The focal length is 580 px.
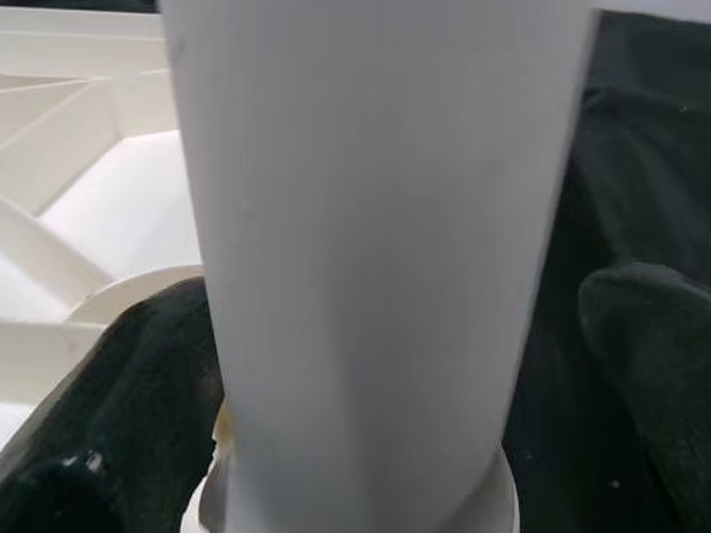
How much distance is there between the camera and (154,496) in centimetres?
6.6

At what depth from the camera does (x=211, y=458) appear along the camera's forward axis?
8.0 centimetres

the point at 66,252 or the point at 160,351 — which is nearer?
the point at 160,351

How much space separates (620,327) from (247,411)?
0.183ft

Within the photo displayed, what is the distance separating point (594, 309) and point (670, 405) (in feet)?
0.077

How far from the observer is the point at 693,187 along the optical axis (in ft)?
0.846

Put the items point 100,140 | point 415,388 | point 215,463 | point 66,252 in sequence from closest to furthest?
point 415,388, point 215,463, point 66,252, point 100,140

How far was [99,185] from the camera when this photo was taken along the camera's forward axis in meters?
0.257

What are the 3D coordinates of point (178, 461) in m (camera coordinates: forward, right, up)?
(0.071, -0.021, -0.023)

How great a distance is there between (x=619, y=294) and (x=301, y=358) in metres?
0.056

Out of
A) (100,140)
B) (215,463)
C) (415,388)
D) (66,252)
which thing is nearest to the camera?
(415,388)

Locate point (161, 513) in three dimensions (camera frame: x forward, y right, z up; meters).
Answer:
(0.067, -0.022, -0.028)

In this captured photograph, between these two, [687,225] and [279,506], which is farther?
[687,225]

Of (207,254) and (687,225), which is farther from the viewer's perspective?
(687,225)

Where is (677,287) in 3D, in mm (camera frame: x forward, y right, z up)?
(81, 46, -3)

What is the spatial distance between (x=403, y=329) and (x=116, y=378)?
34 millimetres

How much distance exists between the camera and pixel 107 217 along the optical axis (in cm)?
23.4

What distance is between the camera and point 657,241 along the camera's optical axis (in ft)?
0.717

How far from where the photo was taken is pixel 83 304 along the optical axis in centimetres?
14.1

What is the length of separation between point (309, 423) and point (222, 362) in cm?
1.5

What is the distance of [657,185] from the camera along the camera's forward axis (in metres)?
0.257

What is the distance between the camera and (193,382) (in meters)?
0.075

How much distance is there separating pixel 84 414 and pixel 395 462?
0.033 meters
